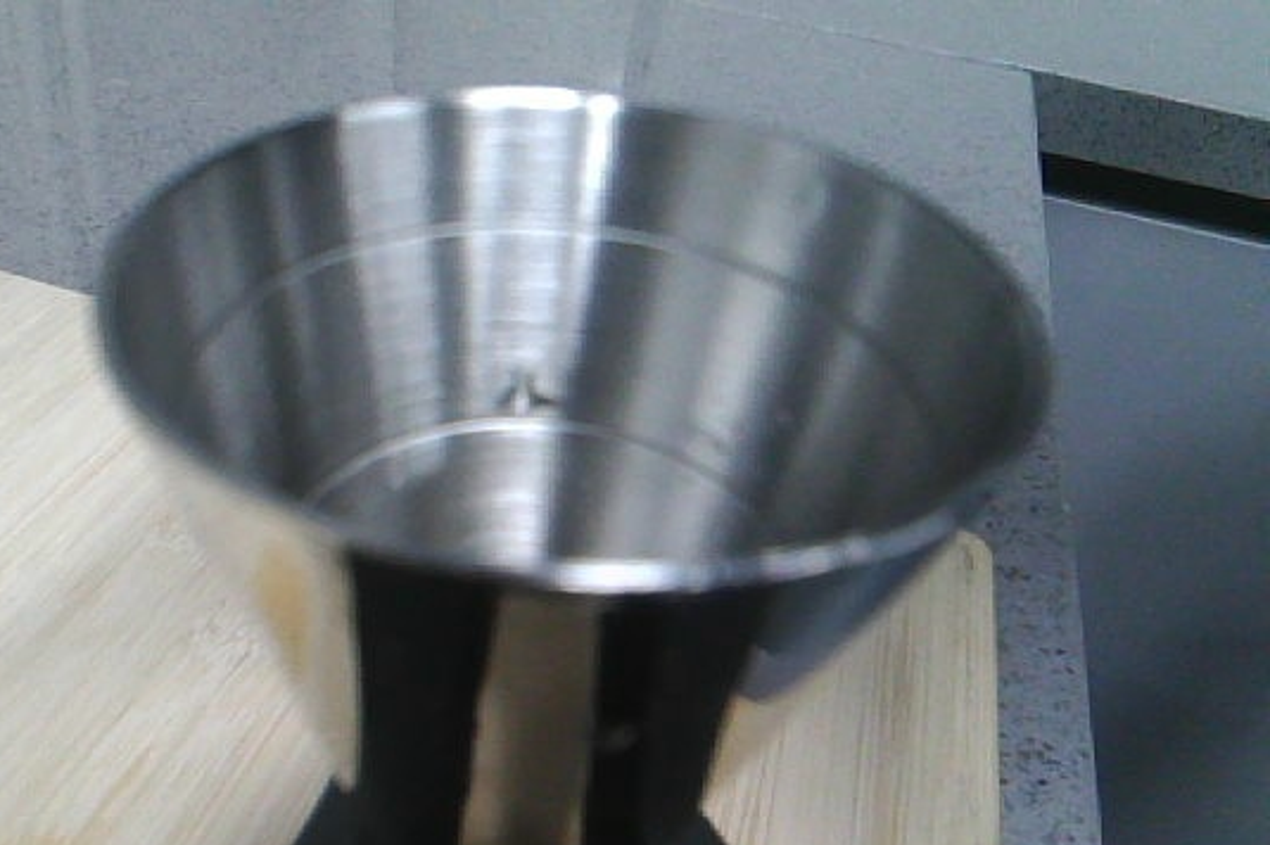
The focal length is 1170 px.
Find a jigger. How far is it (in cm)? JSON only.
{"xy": [561, 404], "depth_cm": 11.3}
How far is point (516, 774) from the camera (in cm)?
6.7
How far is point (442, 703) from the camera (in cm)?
6.2
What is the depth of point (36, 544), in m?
0.222
